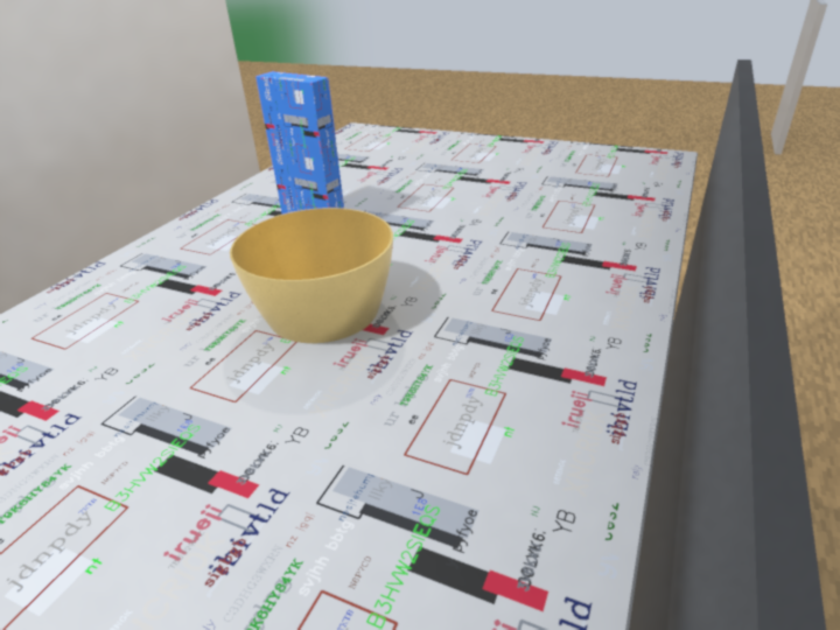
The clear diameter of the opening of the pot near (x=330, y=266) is 16.1 cm.
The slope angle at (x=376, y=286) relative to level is 75 degrees.
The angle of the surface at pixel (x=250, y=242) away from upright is 8 degrees.
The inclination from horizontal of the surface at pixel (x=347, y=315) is 73 degrees.
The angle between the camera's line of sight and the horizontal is 34 degrees.
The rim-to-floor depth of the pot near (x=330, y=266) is 8.0 cm.
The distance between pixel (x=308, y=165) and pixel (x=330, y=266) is 15.8 cm.
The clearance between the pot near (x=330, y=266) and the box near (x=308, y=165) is 10.1 cm.
